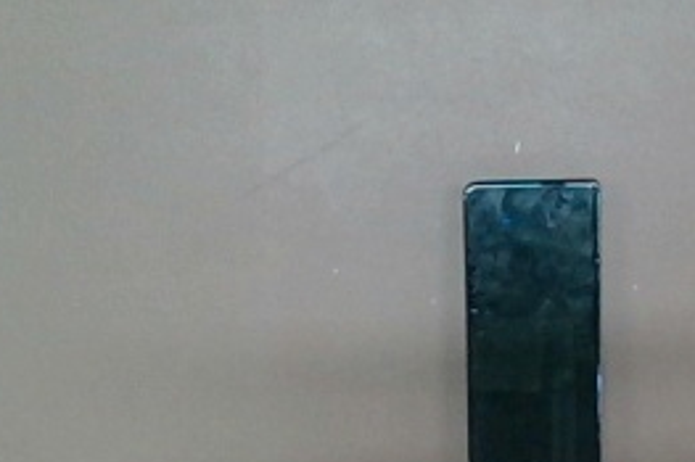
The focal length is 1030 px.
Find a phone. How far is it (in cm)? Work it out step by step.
Pixel: (529, 231)
Endpoints: (467, 327), (597, 325)
Span in pixels = √((597 - 467)² + (327 - 325)²) = 130 px
Physical span ≈ 6.9 cm
Depth = focal length × physical span / span in pixels = 1030 × 6.9 / 130 = 54.7 cm
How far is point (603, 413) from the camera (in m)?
0.56
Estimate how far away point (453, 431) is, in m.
0.56
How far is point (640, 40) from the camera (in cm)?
53.8
